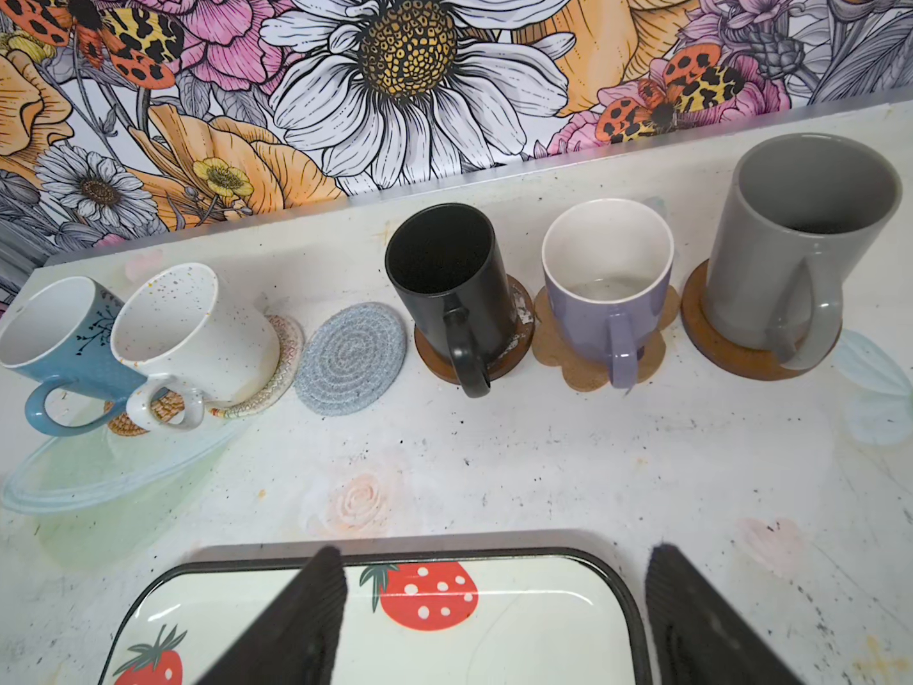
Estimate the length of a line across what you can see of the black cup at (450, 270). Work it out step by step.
Physical size ≈ 12.2 cm
Edge pixels: (417, 213), (500, 354)
Size in the image = √((500 − 417)² + (354 − 213)²) = 164 px
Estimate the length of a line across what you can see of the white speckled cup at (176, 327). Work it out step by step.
Physical size ≈ 11.5 cm
Edge pixels: (151, 279), (219, 406)
Size in the image = √((219 − 151)² + (406 − 279)²) = 144 px
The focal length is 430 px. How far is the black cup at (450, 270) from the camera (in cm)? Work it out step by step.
Depth = focal length × physical size ÷ size in the image = 430 × 12.2 ÷ 164 = 32.0 cm
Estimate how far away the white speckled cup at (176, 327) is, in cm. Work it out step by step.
Depth = focal length × physical size ÷ size in the image = 430 × 11.5 ÷ 144 = 34.3 cm
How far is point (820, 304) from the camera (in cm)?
22.3
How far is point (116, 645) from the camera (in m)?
0.296
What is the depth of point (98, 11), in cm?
39.4
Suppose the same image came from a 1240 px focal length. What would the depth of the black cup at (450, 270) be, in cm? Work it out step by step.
Depth = focal length × physical size ÷ size in the image = 1240 × 12.2 ÷ 164 = 92.2 cm
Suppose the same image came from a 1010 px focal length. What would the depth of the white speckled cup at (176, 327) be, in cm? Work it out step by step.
Depth = focal length × physical size ÷ size in the image = 1010 × 11.5 ÷ 144 = 80.7 cm
